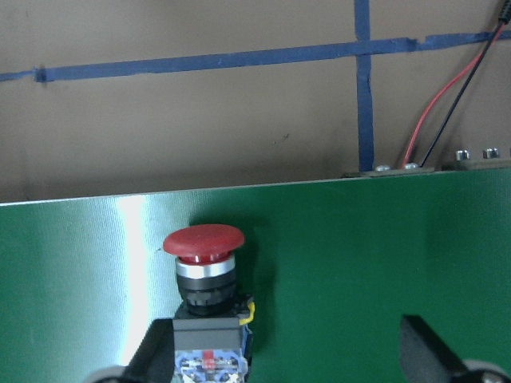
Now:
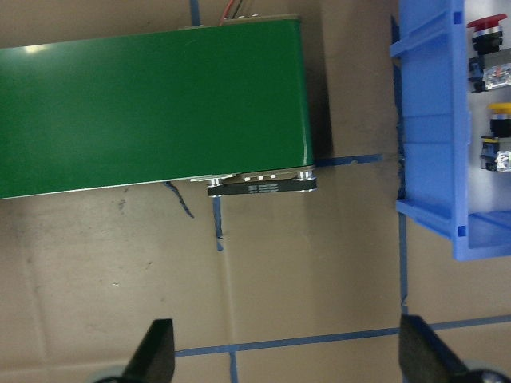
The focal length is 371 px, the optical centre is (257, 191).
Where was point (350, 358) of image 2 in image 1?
out of view
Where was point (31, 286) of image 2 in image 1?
out of view
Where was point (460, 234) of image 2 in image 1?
out of view
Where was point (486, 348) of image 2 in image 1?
out of view
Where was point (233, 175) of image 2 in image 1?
out of view
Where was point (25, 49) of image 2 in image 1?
[82, 201]
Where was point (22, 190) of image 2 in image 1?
out of view
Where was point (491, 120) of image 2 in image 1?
out of view
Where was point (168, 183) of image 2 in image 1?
out of view
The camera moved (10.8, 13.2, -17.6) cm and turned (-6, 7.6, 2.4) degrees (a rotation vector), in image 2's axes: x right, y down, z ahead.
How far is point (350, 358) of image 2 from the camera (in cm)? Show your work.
Same point in image 1: out of view, so can't triangulate
Depth by eye ≈ 51.0 cm
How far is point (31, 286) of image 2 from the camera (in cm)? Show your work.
Same point in image 1: out of view, so can't triangulate
Depth by eye ≈ 47.6 cm
